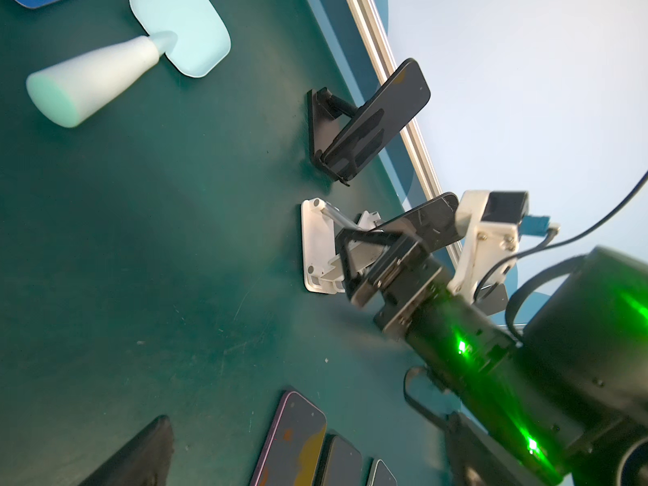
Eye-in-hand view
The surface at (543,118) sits 52.6 cm from the camera.
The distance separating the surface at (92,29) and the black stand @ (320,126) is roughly 26.6 cm.
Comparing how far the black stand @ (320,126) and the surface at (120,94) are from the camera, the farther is the black stand @ (320,126).
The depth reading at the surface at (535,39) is 46.6 cm.
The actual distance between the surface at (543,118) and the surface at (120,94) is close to 63.6 cm.
